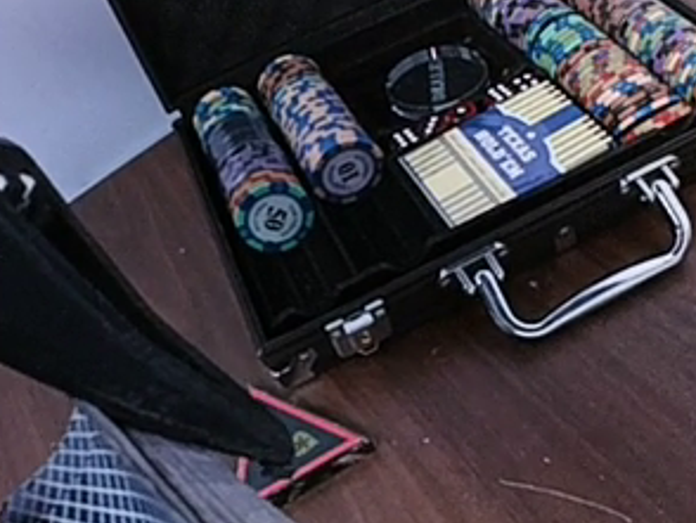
more distant of the point at [185, 86] / the point at [266, 370]: the point at [185, 86]
the point at [41, 398] range from camera: 40.9 cm
measured depth of the point at [441, 5]: 48.7 cm
depth offset the point at [609, 17] relative to the point at [361, 507]: 10.5 cm
viewer distance to the point at [117, 46]: 55.0 cm
